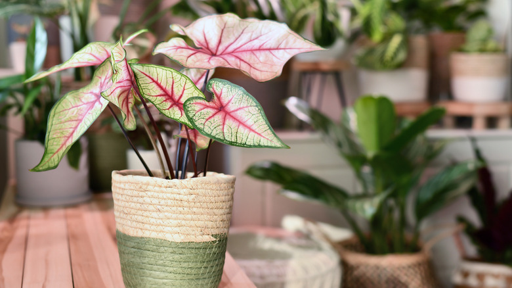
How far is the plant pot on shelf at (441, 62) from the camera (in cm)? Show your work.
Opposite edges: (446, 31), (446, 98)
Real size ≈ 29.8 cm
Apparent size = 98 − 31 = 67 px
Focal length ≈ 480 px
Depth = focal length × real size / apparent size = 480 × 29.8 / 67 = 213.5 cm
